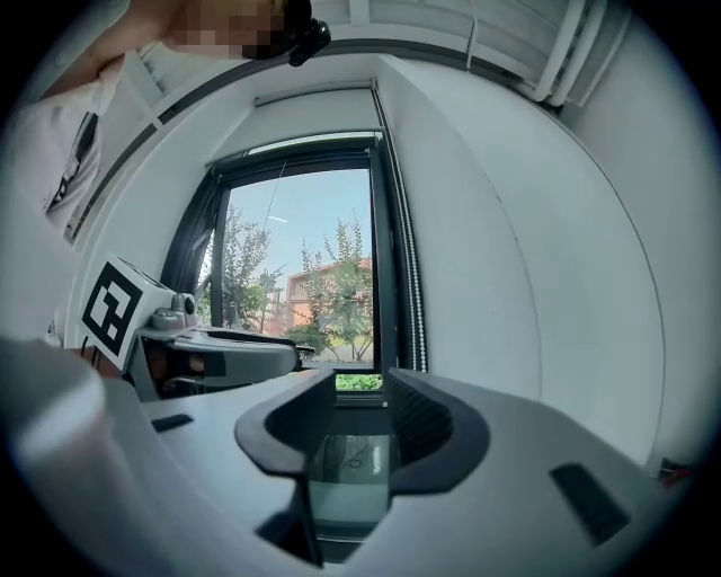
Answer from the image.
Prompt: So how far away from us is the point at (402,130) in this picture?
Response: 35.2 cm

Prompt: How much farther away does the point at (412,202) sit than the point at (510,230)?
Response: 25.5 cm

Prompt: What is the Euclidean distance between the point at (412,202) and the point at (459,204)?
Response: 20.5 cm

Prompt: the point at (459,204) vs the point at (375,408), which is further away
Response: the point at (375,408)

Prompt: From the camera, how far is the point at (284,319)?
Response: 56.1 cm

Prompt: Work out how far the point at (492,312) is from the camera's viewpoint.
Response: 12.6 cm

